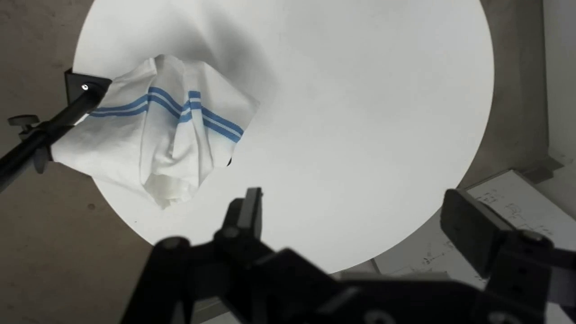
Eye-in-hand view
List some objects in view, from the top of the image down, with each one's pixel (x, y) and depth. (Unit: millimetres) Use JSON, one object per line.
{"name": "black metal clamp stand", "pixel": [84, 92], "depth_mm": 610}
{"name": "white blue-striped towel", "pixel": [161, 127], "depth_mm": 432}
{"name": "whiteboard", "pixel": [428, 249], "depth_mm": 1589}

